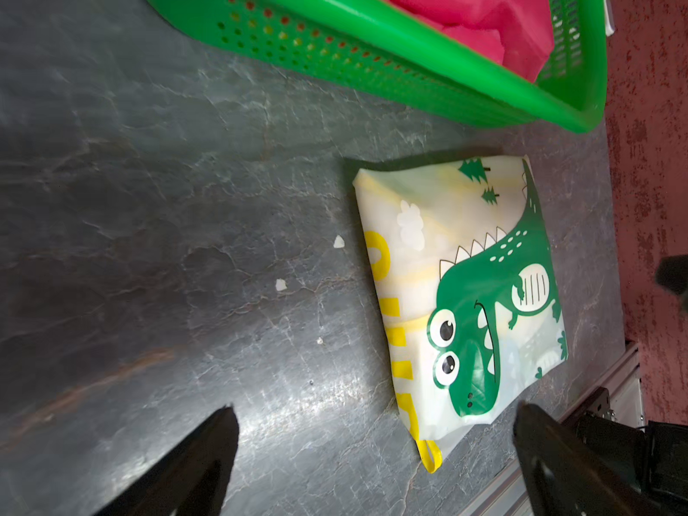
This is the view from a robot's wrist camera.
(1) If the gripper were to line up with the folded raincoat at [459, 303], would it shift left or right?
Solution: right
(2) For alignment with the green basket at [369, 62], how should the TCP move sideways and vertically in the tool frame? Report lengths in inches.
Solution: left by 0.2 and up by 4.2
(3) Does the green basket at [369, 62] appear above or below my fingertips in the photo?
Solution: above
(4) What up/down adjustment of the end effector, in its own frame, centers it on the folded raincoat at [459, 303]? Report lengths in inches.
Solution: down by 1.6
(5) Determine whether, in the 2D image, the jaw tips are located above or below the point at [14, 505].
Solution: above
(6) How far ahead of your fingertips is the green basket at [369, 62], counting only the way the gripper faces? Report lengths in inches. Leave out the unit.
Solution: 5.2
